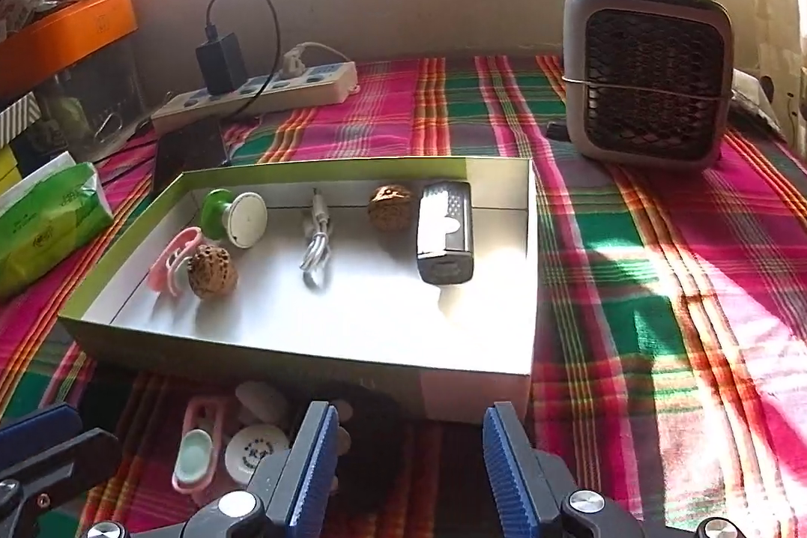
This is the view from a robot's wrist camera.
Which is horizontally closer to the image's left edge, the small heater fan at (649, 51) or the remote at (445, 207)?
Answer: the remote
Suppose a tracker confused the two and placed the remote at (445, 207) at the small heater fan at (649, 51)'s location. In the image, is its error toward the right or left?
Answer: right
